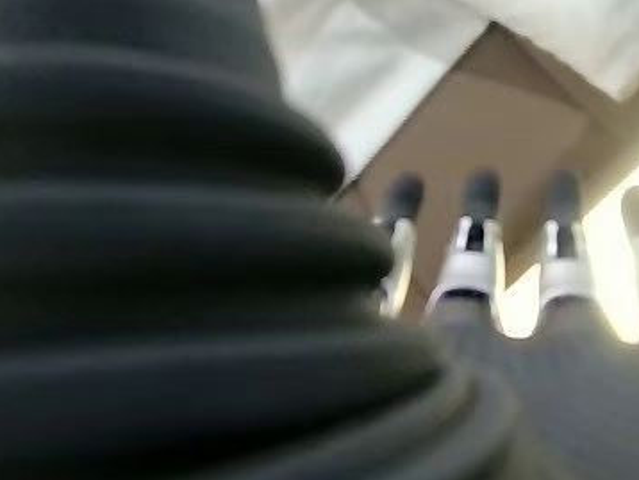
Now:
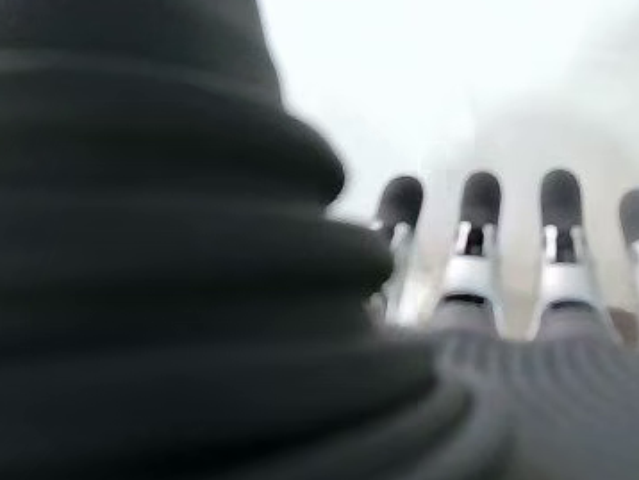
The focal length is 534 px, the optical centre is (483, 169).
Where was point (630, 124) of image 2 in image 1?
out of view
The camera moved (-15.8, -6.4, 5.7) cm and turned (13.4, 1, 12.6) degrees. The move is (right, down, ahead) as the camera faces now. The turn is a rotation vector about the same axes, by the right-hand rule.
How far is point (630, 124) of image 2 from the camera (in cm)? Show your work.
Match in image 1: out of view, so can't triangulate
Estimated depth ≈ 28.8 cm
